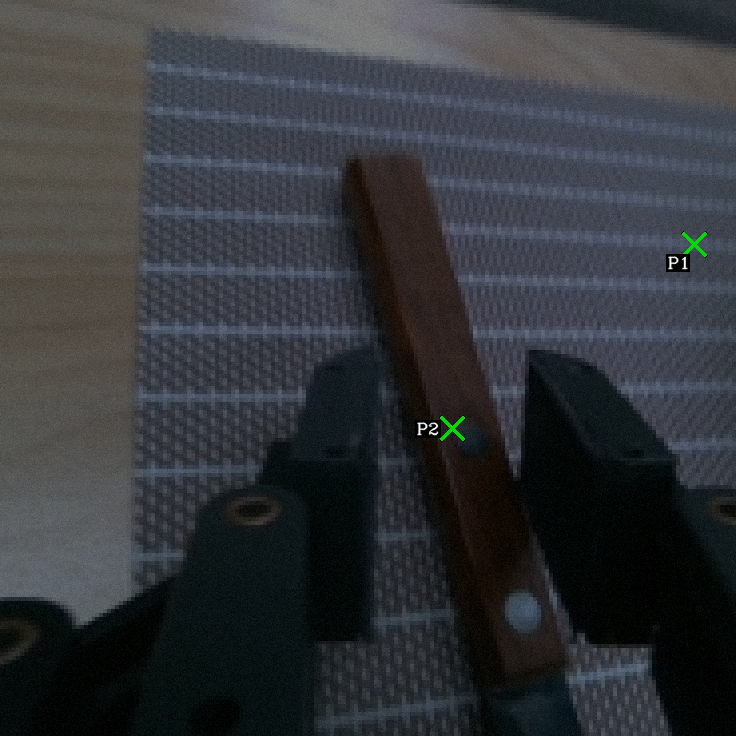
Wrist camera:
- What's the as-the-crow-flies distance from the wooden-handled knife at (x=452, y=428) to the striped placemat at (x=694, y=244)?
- ~105 millimetres
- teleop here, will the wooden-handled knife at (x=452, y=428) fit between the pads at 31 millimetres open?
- Yes
